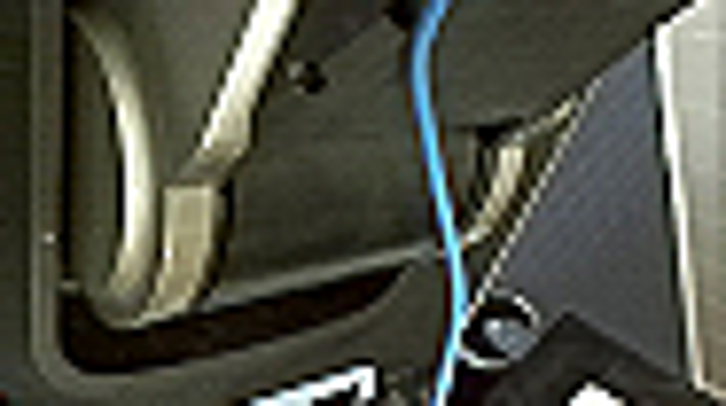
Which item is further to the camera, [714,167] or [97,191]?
[714,167]

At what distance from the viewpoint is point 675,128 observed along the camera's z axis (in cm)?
136.0

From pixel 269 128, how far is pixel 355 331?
24.0 cm

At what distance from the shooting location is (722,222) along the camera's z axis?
1.47m

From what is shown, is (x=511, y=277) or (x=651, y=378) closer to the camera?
(x=651, y=378)

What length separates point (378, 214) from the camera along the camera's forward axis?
0.27 metres

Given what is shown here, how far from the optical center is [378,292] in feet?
1.27

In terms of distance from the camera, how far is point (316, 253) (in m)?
0.26

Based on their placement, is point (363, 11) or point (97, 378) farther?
point (97, 378)

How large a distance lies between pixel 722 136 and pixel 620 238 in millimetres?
262

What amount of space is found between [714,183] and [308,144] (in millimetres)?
1343

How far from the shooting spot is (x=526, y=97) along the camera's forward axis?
25.4 cm

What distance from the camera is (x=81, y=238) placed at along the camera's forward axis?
237mm

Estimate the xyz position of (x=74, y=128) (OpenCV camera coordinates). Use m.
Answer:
(-0.099, -0.026, 0.229)

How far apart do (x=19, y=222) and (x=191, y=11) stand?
113mm

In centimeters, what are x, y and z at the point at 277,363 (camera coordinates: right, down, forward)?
(-4.8, 8.9, 38.2)

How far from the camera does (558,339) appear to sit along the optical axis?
3.402 ft
